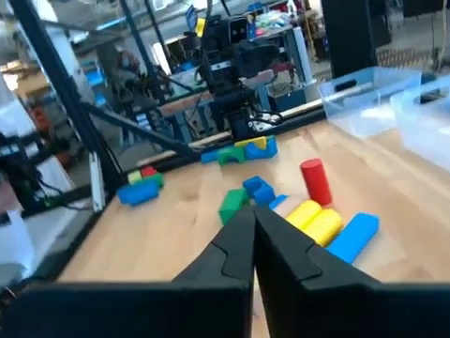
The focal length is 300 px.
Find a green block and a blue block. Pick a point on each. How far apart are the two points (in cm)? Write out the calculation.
Green block: at (237, 197), depth ~ 46.3 cm
Blue block: at (358, 233), depth ~ 32.3 cm
Difference across the image ~ 12.5 cm
Depth difference = 46.3 - 32.3 = 14.0 cm
Straight-line distance = sqrt(difference across the image**2 + depth difference**2) = sqrt(12.5**2 + 14.0**2) = 18.8 cm
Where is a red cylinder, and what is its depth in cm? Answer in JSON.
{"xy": [312, 167], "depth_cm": 39.4}
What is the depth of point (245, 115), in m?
0.743
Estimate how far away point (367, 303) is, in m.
0.039
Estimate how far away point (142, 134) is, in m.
0.760
